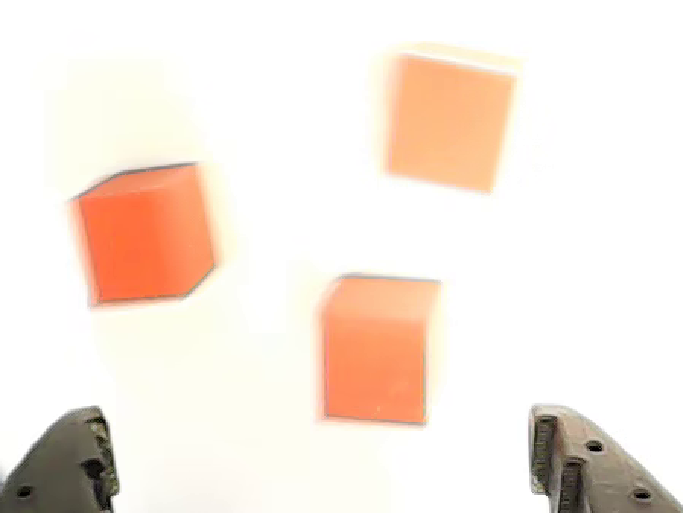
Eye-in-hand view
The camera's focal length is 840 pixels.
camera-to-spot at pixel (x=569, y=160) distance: 15.7cm.
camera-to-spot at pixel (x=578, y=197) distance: 15.9cm.
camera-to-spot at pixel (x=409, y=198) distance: 16.8cm.
